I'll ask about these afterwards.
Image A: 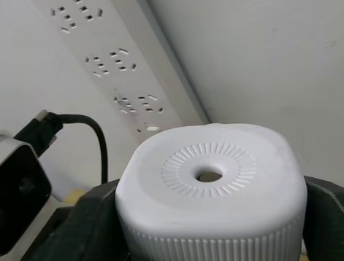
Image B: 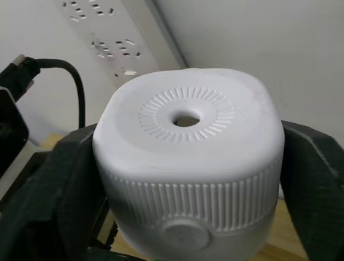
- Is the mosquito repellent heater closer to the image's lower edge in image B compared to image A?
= no
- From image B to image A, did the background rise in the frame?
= no
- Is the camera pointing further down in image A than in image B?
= no
